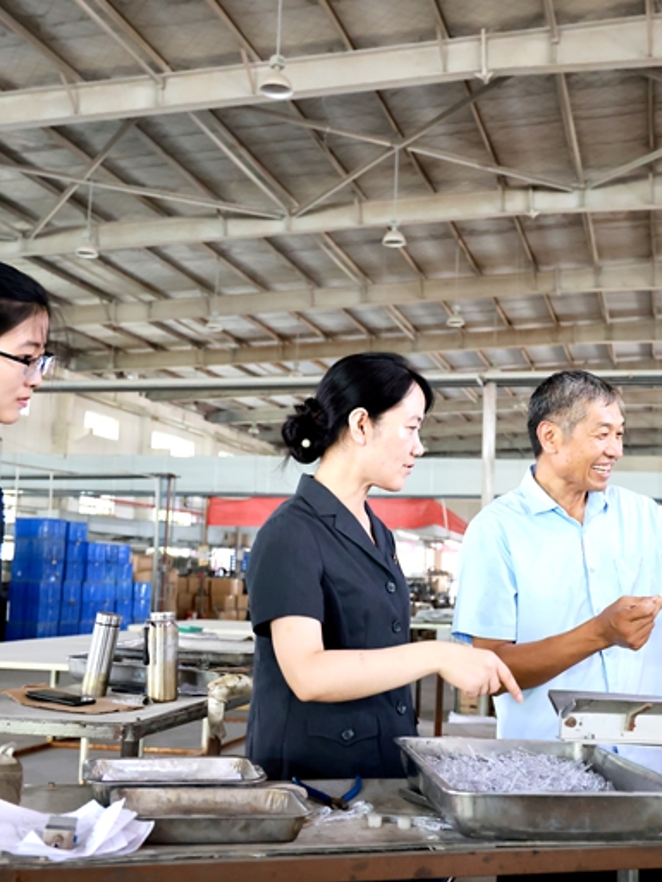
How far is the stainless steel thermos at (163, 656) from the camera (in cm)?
259.0
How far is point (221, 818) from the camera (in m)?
1.138
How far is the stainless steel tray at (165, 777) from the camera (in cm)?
135.3
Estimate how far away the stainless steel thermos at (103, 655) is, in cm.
254.9
